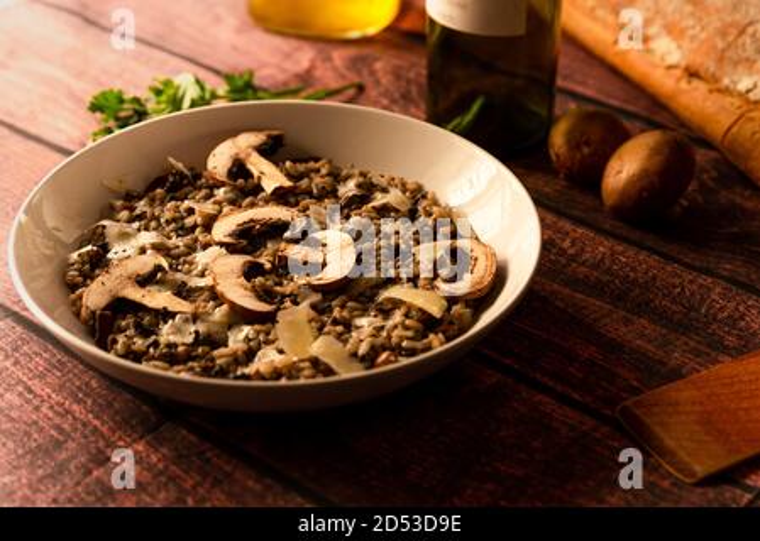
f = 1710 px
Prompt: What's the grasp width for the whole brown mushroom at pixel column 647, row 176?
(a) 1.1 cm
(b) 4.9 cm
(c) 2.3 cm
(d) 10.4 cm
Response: b

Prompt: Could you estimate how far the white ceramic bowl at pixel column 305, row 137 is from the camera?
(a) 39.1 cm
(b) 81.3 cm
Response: b

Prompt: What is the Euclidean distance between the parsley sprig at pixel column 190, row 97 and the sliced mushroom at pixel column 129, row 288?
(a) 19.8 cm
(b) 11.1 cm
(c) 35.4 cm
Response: a

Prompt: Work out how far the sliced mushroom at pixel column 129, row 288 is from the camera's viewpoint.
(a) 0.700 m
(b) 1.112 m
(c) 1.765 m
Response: a

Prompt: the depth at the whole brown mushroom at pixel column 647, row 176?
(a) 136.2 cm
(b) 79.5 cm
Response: b

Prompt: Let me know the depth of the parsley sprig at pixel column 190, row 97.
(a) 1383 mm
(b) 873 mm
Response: b

